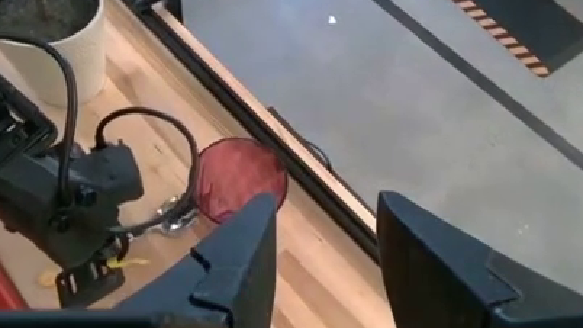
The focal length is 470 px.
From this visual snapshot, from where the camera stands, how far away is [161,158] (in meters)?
0.601

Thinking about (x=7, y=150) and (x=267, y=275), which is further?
(x=7, y=150)

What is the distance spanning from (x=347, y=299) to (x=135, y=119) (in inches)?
13.80

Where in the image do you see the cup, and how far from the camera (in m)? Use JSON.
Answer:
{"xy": [237, 176], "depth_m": 0.451}

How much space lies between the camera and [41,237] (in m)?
0.332

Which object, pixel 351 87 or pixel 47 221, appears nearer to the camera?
pixel 47 221

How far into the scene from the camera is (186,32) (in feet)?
2.288

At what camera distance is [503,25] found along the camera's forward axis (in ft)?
6.951

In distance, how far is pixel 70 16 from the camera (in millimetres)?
537

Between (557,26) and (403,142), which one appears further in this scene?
(557,26)

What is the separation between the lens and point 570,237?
64.27 inches

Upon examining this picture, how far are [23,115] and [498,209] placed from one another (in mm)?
1593

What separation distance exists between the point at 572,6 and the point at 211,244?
269.9cm

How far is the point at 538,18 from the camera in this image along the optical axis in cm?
217.9

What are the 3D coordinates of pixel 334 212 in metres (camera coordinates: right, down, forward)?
(0.053, 0.059, 0.597)

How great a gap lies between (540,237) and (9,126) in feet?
5.470

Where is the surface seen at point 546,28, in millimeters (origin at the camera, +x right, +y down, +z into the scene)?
(1177, -628, 2152)

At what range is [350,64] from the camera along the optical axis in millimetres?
1869
